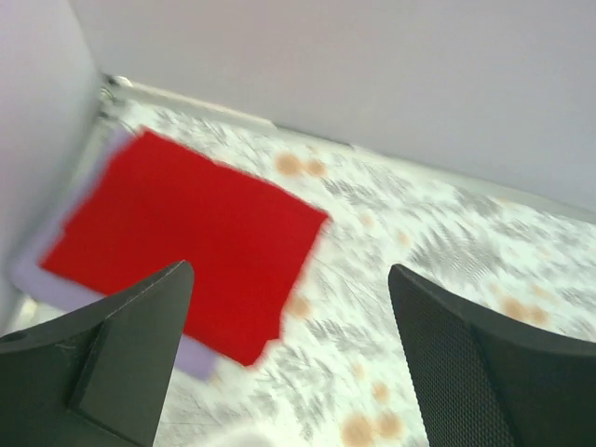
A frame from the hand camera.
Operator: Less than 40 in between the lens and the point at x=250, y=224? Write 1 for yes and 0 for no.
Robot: 1
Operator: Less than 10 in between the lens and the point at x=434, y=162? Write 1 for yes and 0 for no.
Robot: 0
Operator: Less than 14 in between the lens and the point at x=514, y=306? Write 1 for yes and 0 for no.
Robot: 0
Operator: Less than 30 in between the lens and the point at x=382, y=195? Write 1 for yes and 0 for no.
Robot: 1
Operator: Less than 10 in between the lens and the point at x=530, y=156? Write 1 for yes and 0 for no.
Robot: 0
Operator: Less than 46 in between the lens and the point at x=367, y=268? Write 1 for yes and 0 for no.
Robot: 1
